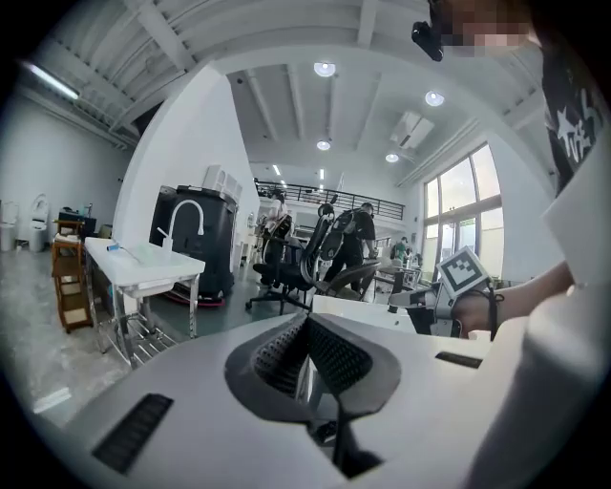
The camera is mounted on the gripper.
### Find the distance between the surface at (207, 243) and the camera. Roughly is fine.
1.1 meters

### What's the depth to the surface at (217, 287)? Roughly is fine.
1.1 meters

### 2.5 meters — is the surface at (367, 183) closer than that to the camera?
no

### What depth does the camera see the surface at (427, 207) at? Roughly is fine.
4.7 meters

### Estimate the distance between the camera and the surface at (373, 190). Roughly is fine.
6.1 meters

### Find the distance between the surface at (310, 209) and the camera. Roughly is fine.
6.3 meters

